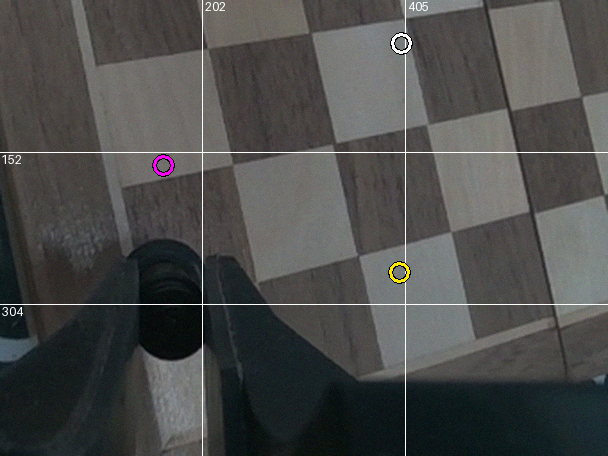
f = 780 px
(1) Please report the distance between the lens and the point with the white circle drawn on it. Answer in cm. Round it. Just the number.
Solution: 22
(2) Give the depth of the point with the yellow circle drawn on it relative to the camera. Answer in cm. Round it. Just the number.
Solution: 22
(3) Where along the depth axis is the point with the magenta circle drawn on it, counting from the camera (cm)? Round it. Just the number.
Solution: 19
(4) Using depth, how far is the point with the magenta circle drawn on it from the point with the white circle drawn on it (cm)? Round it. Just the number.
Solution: 8
